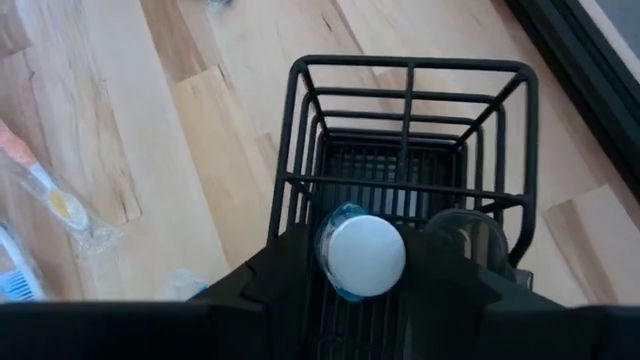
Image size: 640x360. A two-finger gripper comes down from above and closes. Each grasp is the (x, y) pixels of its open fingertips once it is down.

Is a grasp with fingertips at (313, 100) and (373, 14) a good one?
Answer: No

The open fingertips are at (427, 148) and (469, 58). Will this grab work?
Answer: Yes

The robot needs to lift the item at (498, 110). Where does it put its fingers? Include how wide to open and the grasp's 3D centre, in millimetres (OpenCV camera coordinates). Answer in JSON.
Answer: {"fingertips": [[417, 153], [471, 56]], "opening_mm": 48, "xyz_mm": [51, -31, 132]}

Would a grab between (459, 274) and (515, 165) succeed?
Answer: No

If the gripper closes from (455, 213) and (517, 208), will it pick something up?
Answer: Yes

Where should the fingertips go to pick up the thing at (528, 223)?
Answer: [[444, 236], [540, 210]]

